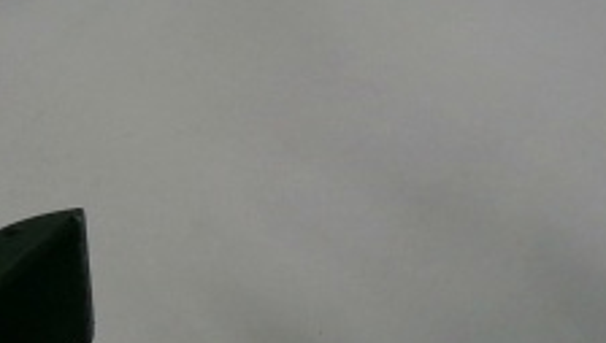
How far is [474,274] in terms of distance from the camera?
0.16m

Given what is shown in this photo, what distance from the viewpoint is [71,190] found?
227 millimetres

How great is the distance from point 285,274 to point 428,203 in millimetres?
49

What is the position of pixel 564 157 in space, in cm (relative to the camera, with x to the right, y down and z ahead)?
(7.9, -0.4, 17.6)

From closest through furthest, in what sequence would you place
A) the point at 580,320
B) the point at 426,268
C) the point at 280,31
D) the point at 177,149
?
1. the point at 580,320
2. the point at 426,268
3. the point at 177,149
4. the point at 280,31

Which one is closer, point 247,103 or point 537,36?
point 537,36

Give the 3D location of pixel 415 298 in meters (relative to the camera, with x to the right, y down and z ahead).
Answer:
(0.031, 0.035, 0.162)

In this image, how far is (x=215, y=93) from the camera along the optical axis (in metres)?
0.24

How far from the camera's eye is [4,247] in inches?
3.25

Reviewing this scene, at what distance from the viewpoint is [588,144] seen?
17.6cm

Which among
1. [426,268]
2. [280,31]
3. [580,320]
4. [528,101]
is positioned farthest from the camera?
[280,31]

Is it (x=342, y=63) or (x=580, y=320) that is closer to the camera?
(x=580, y=320)

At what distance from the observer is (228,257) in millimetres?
188

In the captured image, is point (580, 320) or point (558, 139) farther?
point (558, 139)

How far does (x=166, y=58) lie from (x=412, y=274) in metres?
0.15

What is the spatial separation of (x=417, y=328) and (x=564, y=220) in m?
0.05

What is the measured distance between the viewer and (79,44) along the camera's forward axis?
289mm

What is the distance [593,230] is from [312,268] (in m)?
0.08

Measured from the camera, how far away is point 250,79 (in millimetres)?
238

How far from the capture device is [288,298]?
0.17 meters

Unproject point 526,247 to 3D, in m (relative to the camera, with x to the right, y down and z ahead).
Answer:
(0.062, 0.021, 0.162)

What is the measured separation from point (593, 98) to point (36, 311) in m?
0.17

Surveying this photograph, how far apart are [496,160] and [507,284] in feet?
0.14
